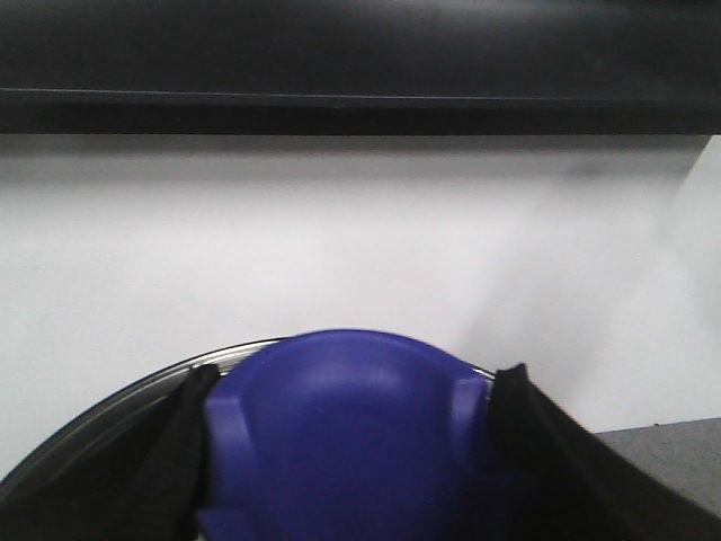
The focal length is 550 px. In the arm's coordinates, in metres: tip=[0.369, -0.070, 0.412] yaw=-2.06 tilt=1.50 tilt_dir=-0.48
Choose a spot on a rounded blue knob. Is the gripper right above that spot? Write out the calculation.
Rounded blue knob: at (350, 441)
Where the gripper would land: (359, 406)
Gap right in the picture ≈ -0.002 m
Gap up in the picture ≈ -0.009 m
Picture right, in the arm's axes = (cos(yaw), sin(yaw)) = (cos(-2.06), sin(-2.06)) = (-0.470, -0.883)
Picture up, in the arm's axes = (-sin(yaw), cos(yaw)) = (0.883, -0.470)
Move = gap right × picture right + gap up × picture up = -0.002 × (-0.470, -0.883) + (-0.009) × (0.883, -0.470) = (-0.007, 0.006) m
Goal = tip + move = (0.369, -0.070) + (-0.007, 0.006) = (0.362, -0.064) m
Length of the move = √((-0.007)² + 0.006²) = 0.009 m
Lined up (within 0.02 m)? 0.009 < 0.02, so yes
